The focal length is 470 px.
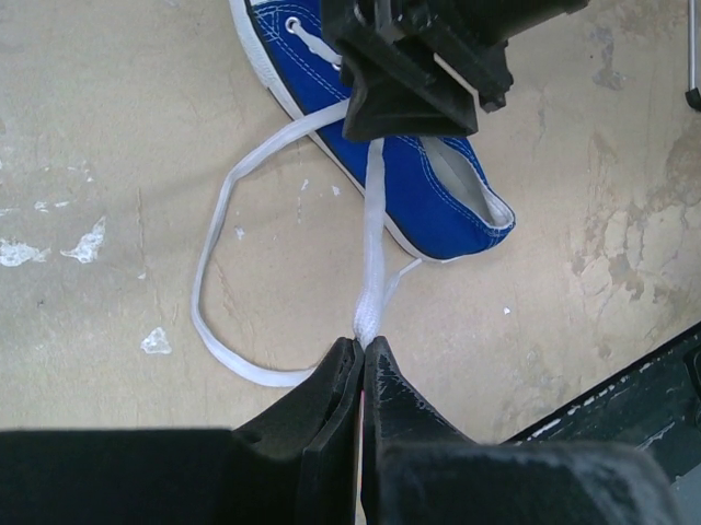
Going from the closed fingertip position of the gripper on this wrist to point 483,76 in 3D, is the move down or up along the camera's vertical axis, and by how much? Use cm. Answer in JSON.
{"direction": "up", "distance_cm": 10.2}

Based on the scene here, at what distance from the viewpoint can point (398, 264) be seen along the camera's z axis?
343 millimetres

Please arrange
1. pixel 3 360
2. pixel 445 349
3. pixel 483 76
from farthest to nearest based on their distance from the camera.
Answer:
1. pixel 445 349
2. pixel 3 360
3. pixel 483 76

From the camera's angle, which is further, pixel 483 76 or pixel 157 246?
pixel 157 246

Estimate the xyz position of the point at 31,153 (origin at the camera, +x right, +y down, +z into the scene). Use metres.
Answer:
(-0.183, -0.063, 0.285)

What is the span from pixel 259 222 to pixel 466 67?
180mm

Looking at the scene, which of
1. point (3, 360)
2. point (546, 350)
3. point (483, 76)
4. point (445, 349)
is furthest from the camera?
point (546, 350)

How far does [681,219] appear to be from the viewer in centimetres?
41.8

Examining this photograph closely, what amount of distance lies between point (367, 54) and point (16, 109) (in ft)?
0.747

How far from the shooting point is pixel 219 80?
312mm

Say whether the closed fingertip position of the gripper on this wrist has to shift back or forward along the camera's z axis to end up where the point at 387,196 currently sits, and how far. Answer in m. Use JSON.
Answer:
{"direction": "forward", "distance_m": 0.161}

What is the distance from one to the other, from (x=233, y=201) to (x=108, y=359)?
0.122 metres

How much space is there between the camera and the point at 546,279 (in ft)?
1.239

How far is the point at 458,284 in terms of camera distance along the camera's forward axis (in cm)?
35.6

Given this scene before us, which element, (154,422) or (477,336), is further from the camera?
(477,336)

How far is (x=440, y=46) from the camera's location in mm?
169

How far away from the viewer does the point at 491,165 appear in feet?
1.196

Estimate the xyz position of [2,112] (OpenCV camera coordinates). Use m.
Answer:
(-0.196, -0.085, 0.282)

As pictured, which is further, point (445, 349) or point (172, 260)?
point (445, 349)

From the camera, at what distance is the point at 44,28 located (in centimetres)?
28.7

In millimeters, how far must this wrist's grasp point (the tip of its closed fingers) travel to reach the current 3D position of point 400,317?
198

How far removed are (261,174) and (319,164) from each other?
0.131 feet

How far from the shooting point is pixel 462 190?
300mm

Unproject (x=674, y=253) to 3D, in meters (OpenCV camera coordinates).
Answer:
(0.304, -0.009, 0.415)

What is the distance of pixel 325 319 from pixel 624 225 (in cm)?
28.1

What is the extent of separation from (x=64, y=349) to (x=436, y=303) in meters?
0.242

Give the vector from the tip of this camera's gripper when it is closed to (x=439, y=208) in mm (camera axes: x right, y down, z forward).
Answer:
(53, -61, 153)
